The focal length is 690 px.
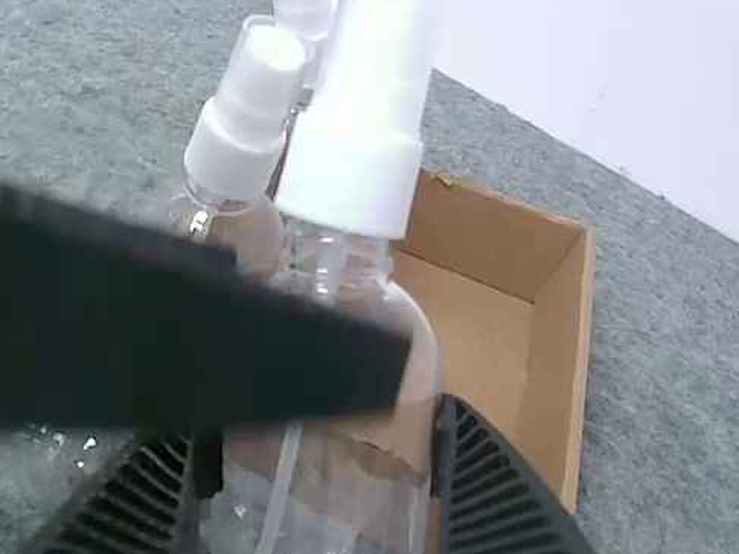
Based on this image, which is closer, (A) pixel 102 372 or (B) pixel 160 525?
(A) pixel 102 372

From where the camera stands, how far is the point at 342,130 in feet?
0.382

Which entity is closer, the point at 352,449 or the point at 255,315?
the point at 255,315

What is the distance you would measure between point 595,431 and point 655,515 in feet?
0.120

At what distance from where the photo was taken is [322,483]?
0.126 m

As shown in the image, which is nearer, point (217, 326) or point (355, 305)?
point (217, 326)

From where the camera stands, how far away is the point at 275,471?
0.409 ft

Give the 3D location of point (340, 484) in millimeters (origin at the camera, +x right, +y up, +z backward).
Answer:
(-5, -38, -127)

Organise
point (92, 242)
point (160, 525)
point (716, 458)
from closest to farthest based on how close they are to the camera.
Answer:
point (92, 242), point (160, 525), point (716, 458)

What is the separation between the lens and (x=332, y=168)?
0.119m

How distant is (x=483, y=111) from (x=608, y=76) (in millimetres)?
74

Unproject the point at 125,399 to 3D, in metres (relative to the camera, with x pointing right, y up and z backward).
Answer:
(-0.024, -0.012, -0.065)

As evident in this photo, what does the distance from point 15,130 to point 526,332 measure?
0.264 m

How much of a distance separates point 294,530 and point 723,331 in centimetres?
28.9

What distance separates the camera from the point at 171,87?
385mm

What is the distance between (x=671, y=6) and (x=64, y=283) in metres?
0.396

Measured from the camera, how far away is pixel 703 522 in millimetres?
269

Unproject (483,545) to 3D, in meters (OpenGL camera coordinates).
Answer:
(0.015, -0.036, -0.094)

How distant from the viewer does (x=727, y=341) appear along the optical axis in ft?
1.126

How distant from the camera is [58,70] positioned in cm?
37.5

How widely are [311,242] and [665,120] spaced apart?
1.127ft

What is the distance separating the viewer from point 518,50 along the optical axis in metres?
0.436

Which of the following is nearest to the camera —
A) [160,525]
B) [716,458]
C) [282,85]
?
[160,525]
